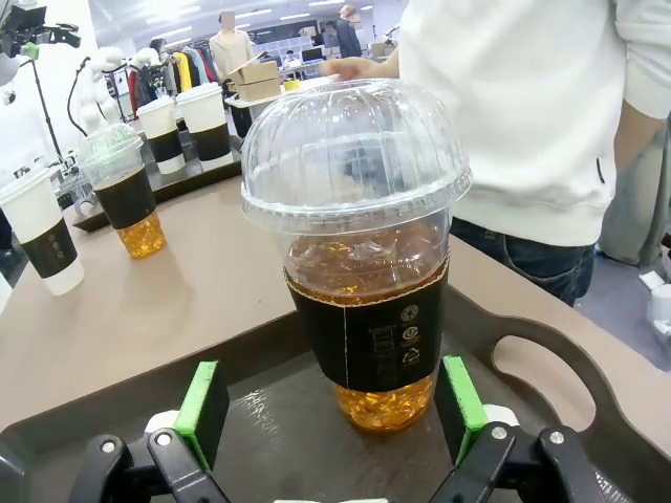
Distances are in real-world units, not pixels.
d(the spot at (338, 268), the spot at (95, 306)) - 37.6 cm
distance from camera to the spot at (124, 392) - 23.1 cm
the spot at (338, 268) depth value - 13.6 cm
the spot at (364, 471) observed depth - 18.7 cm
